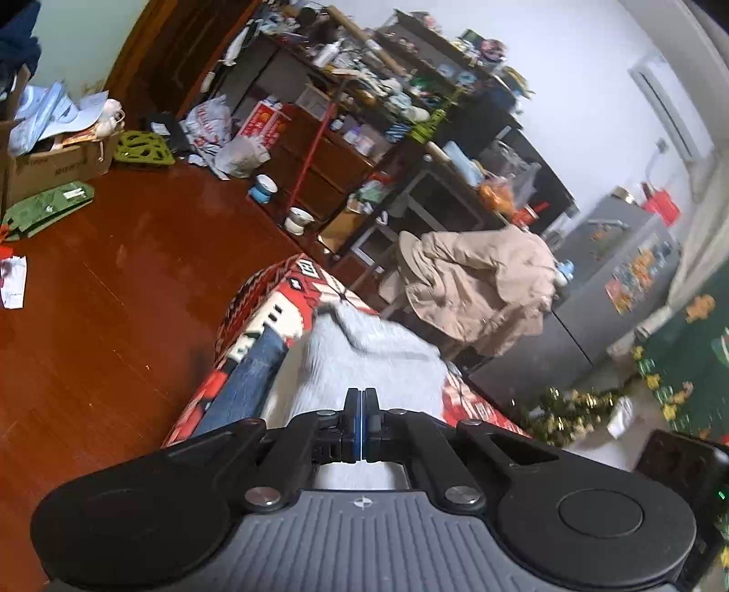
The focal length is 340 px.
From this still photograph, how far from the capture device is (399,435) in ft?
0.333

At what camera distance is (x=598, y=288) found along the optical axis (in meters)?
1.404

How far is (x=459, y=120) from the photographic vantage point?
1308 mm

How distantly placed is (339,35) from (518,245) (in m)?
1.429

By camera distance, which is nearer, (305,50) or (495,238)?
(495,238)

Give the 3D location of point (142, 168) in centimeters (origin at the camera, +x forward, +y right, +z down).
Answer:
(107.9, -90.9, -61.7)

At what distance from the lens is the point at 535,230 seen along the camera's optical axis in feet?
6.111

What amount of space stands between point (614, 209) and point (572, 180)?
316mm

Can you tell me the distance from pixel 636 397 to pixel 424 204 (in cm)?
151.8

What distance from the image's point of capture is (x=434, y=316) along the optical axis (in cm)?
103.3

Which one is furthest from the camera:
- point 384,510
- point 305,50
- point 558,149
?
point 558,149

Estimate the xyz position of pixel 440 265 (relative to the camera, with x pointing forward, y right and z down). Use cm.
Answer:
(111.0, 25.9, -17.7)

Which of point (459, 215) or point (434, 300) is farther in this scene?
point (459, 215)

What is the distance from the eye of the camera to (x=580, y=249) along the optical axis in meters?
1.604

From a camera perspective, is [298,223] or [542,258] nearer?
[542,258]

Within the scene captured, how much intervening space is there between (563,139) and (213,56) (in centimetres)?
196.5

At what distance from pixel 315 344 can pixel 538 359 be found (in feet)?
5.767

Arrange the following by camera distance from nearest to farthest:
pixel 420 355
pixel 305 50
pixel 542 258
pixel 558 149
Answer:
1. pixel 420 355
2. pixel 542 258
3. pixel 305 50
4. pixel 558 149

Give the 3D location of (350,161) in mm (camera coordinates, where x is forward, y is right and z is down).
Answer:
(1510, -62, -753)

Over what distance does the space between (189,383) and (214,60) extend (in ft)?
5.131

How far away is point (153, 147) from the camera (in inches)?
44.47

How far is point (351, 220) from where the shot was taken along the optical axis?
163.9 centimetres

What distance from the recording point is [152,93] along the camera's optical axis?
1483mm
